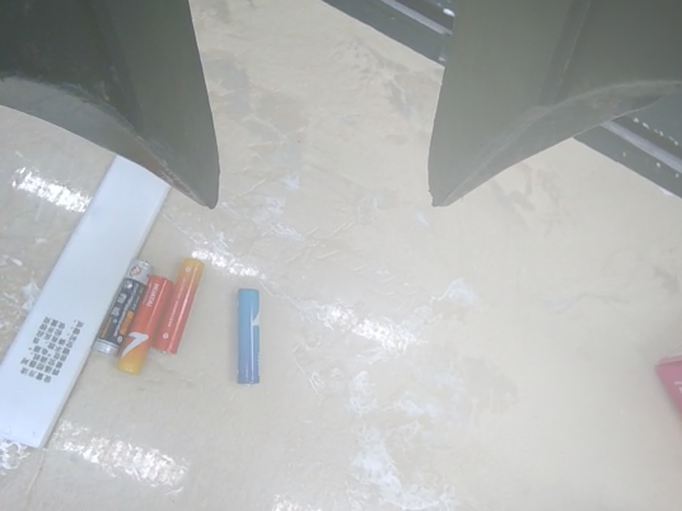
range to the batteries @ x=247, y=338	22.4 cm
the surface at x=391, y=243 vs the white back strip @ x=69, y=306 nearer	the white back strip @ x=69, y=306
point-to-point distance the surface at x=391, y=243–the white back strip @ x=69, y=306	16.0 cm
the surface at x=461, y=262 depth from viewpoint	28.6 cm
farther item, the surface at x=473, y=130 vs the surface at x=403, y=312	the surface at x=403, y=312
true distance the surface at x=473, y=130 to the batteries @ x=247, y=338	15.3 cm
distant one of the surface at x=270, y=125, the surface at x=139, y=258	the surface at x=270, y=125
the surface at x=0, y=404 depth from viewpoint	18.6 cm
